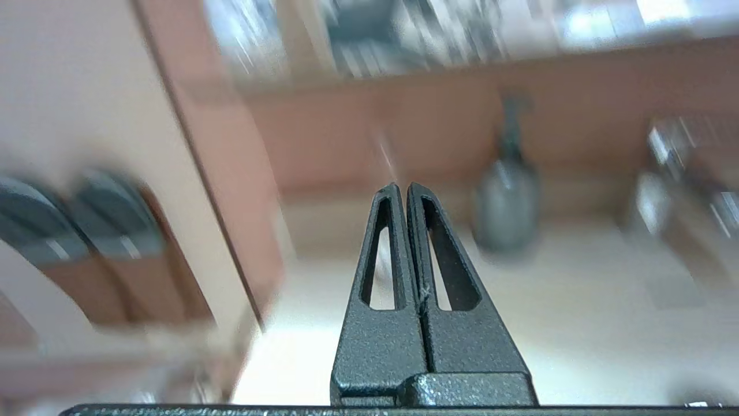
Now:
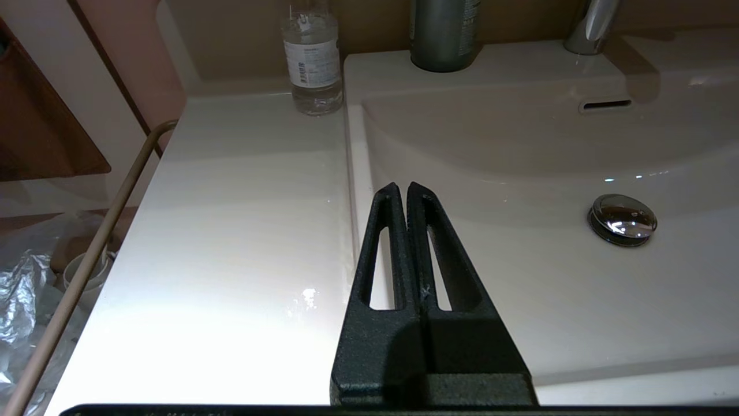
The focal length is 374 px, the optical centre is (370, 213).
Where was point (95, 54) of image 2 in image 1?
[220, 237]
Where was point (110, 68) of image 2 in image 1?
[228, 245]
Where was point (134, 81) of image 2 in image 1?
[244, 253]
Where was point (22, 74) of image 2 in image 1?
[167, 254]
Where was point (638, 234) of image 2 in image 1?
out of view
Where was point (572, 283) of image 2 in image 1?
out of view
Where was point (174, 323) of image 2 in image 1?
out of view
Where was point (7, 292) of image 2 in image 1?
out of view
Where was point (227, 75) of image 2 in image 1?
[317, 250]
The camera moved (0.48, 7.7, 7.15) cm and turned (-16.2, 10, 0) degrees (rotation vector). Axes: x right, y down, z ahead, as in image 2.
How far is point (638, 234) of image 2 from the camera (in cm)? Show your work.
Same point in image 1: out of view, so can't triangulate
Depth ~ 40.2 cm
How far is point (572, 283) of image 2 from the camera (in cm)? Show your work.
Same point in image 1: out of view, so can't triangulate
Depth ~ 37.7 cm
